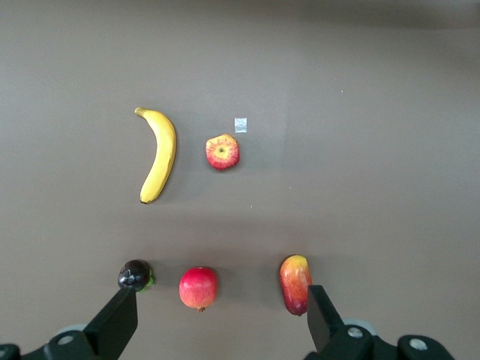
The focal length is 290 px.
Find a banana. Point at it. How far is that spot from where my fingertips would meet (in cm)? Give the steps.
Where the fingertips would meet: at (224, 293), depth ≈ 16.4 cm
Banana: at (160, 124), depth ≈ 55.9 cm
Forward = object depth - fingertip depth = 55.9 - 16.4 = 39.5 cm
Right of the fingertips ≈ -14.6 cm
Down from the fingertips ≈ -17.6 cm
Total distance = sqrt(forward^2 + right^2 + down^2) = sqrt(39.5^2 + (-14.6)^2 + (-17.6)^2) = 45.6 cm
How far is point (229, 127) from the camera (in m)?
0.591
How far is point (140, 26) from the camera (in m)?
0.571
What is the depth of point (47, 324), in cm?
62.3
